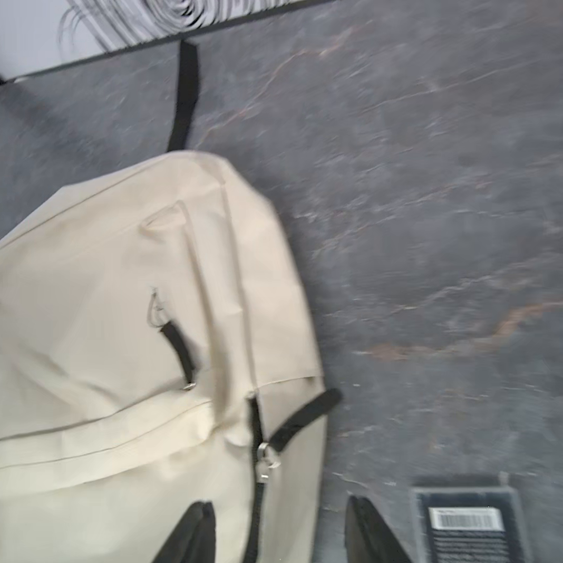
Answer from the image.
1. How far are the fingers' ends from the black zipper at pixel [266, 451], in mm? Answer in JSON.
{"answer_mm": 107}
